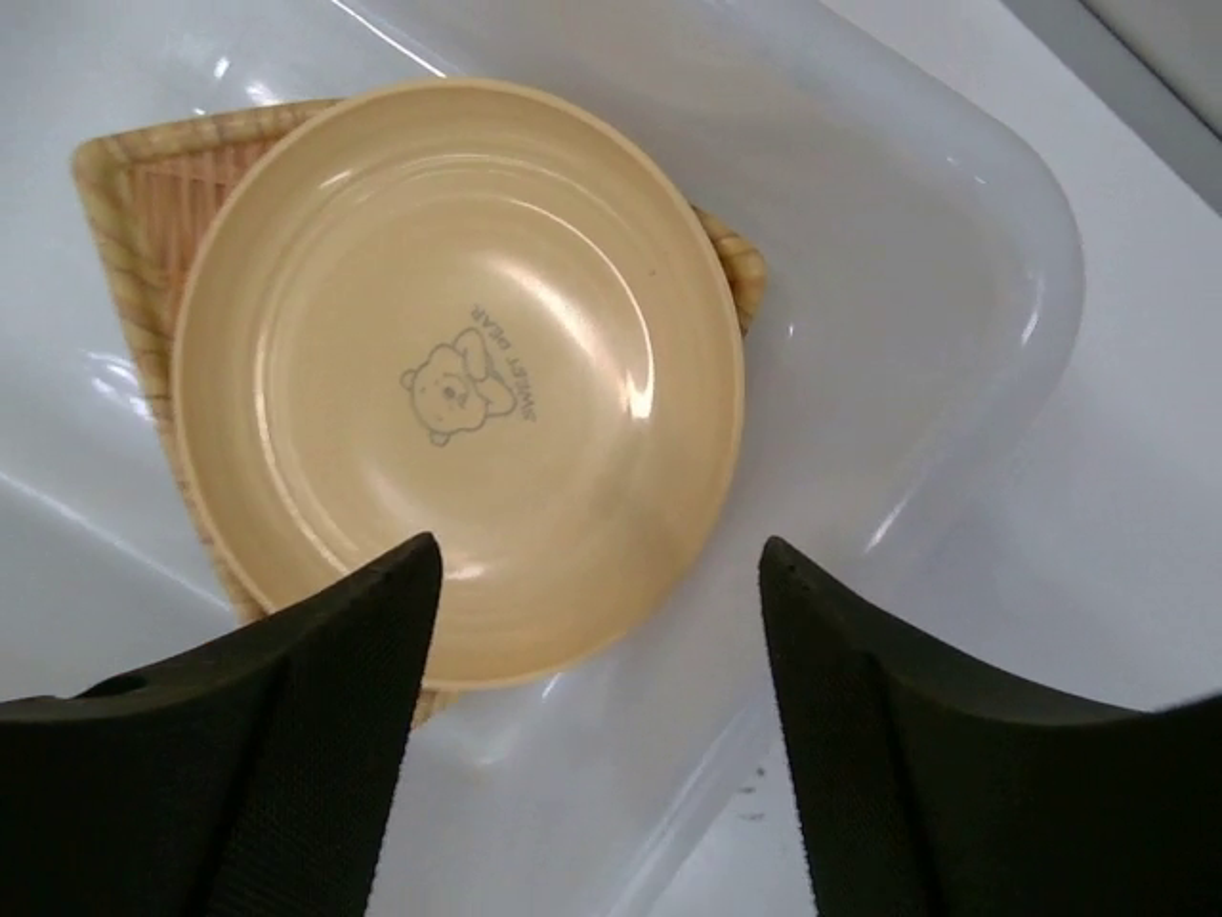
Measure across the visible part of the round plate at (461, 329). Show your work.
True size ~ 19.1 cm
Edge pixels: (200, 251), (721, 502)
Size in the image = sqrt((721 - 200)**2 + (502 - 251)**2) = 578 px
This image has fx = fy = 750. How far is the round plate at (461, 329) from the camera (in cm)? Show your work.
Distance from the camera = focal length * true size / size in the image = 750 * 19.1 / 578 = 24.8 cm
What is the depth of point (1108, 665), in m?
0.311
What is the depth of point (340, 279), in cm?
25.3
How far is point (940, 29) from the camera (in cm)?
26.3
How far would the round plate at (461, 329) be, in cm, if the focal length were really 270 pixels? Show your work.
Distance from the camera = focal length * true size / size in the image = 270 * 19.1 / 578 = 8.9 cm
